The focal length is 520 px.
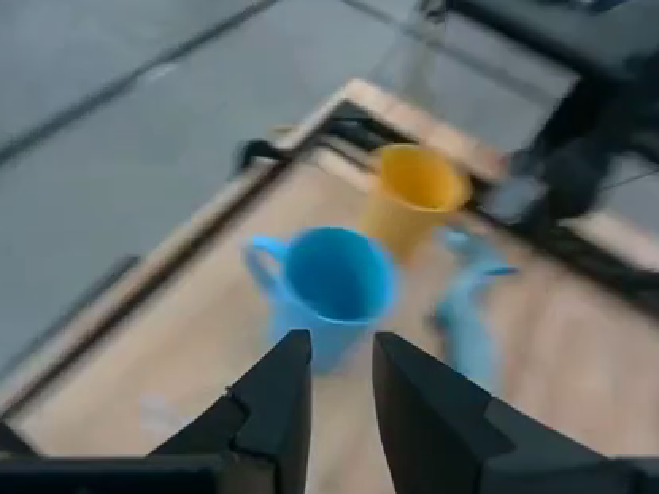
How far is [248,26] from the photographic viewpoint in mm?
2535

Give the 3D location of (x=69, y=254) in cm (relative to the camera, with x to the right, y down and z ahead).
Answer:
(-75.3, 2.3, 143.5)

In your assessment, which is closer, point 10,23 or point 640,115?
point 640,115

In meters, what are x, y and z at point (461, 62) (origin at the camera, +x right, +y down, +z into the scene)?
(0.682, -0.960, 2.756)

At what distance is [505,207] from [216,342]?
61.9cm

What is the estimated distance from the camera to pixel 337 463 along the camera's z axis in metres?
0.47

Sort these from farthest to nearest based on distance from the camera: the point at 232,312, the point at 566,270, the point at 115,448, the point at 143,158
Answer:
the point at 143,158, the point at 566,270, the point at 232,312, the point at 115,448

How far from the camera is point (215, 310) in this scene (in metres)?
0.44

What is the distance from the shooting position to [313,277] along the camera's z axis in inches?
16.99

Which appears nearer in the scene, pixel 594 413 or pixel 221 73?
pixel 594 413

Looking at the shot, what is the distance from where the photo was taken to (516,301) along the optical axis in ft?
2.50

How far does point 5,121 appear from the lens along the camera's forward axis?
1730 mm

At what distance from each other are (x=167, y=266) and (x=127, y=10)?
224.7 centimetres

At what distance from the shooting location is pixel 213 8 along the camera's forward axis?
2.56 m

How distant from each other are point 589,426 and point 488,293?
0.700 feet

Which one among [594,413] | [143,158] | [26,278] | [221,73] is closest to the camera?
[594,413]

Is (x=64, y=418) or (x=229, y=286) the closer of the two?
(x=64, y=418)

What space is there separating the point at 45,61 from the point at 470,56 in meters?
2.09

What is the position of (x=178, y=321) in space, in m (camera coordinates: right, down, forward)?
(-0.128, 0.063, 0.426)

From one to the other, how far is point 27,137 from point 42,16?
829mm

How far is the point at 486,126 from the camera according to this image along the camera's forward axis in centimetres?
239.7

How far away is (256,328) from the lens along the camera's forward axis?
443 millimetres
